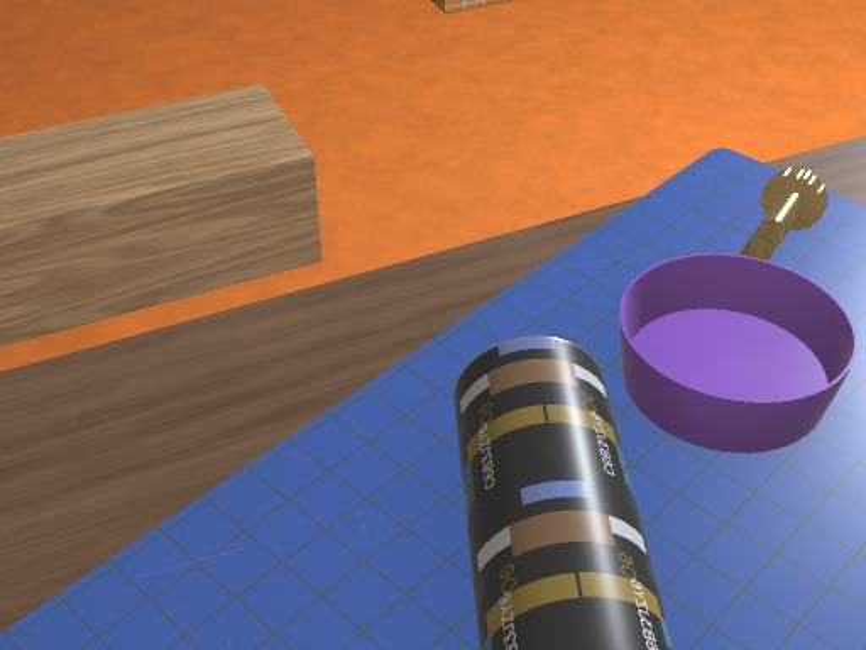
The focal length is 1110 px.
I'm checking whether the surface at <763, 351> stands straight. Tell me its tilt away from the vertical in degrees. 90
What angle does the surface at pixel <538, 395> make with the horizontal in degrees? 4
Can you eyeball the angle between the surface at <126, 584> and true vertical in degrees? 90
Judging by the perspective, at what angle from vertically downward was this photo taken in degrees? 50
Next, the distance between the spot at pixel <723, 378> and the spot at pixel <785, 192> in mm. 120
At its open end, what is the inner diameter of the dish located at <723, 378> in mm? 85
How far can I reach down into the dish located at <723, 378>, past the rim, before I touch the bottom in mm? 25
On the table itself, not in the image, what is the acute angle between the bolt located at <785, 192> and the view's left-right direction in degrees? 58
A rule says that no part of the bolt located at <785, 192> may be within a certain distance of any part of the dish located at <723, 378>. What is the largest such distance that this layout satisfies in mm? 11
